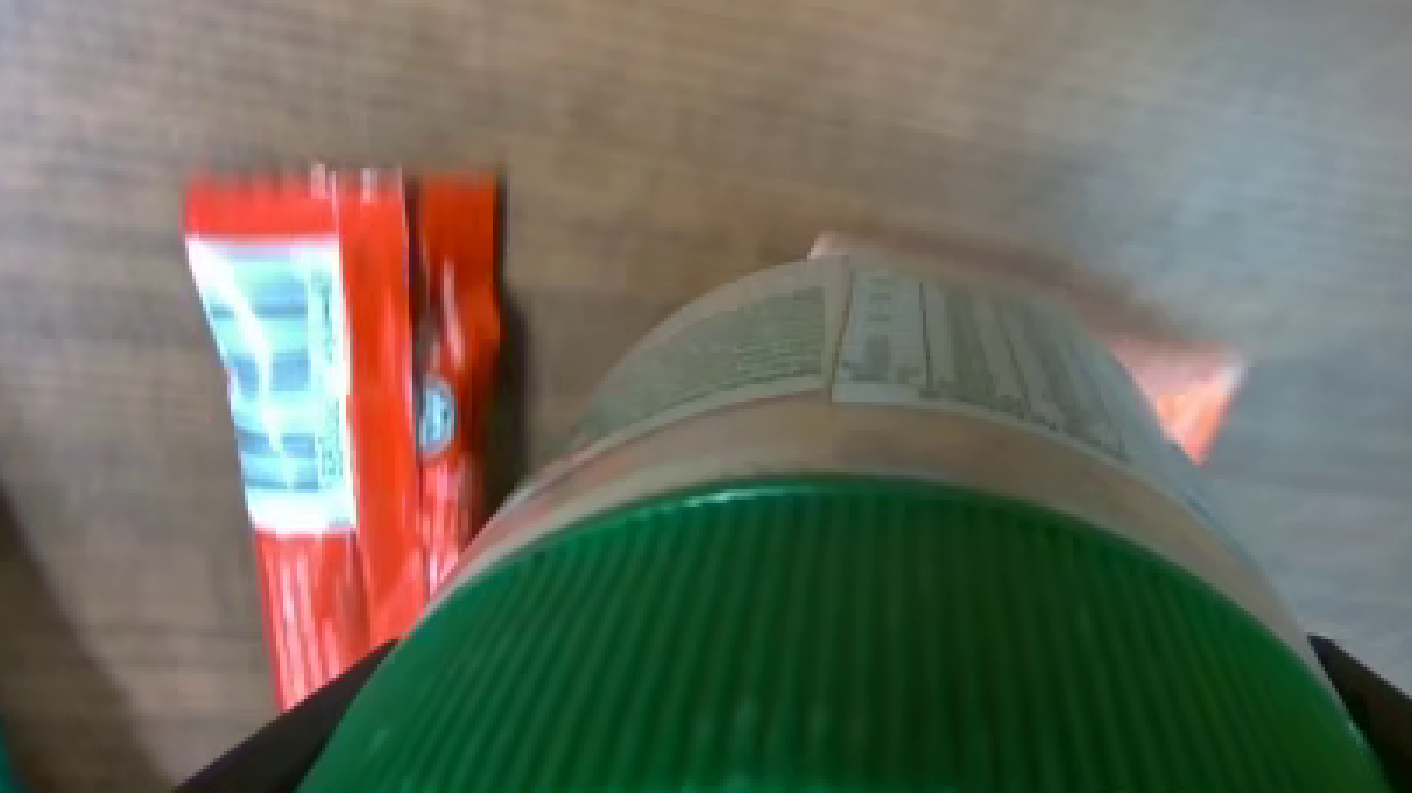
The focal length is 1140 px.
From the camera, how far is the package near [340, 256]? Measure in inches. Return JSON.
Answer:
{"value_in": 5.2}
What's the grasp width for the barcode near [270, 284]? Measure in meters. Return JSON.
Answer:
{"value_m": 0.014}
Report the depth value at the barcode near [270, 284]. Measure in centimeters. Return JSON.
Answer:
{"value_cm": 13.1}
